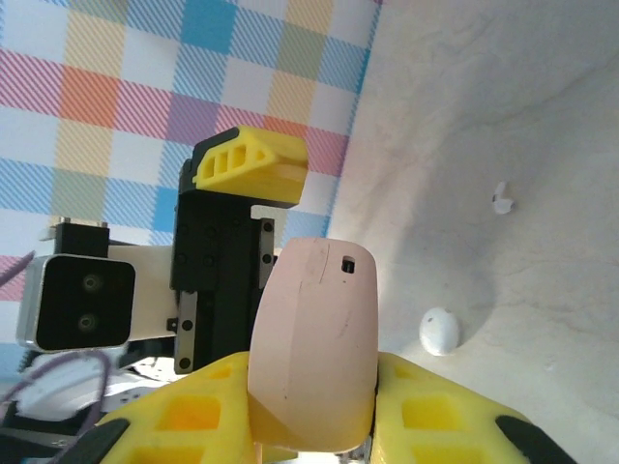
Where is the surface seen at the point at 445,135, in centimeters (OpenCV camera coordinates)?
(17.0, -11.8, 45.9)

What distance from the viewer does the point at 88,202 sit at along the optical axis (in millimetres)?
697

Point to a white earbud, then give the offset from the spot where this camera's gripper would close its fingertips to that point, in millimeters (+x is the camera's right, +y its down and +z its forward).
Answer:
(499,198), offset (179, -67, 259)

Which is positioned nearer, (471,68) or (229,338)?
(229,338)

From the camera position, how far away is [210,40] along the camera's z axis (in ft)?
2.24

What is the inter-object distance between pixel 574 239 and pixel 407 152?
11.01 inches

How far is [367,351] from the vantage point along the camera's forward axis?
8.0cm

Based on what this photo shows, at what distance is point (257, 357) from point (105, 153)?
2.365 ft

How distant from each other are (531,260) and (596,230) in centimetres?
5.7

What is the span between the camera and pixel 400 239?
518 mm

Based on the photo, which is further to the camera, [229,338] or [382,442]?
[229,338]

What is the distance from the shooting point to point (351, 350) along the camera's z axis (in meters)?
0.08

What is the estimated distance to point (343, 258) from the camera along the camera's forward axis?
9.4cm

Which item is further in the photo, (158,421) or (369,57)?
(369,57)

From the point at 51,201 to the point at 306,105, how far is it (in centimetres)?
50.6

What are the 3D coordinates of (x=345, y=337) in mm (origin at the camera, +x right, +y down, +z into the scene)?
(8, 22, 79)

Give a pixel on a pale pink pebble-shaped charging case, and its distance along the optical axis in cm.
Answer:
(313, 333), 7.8 cm

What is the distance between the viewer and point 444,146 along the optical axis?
0.46m

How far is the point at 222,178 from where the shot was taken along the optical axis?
17.3 cm
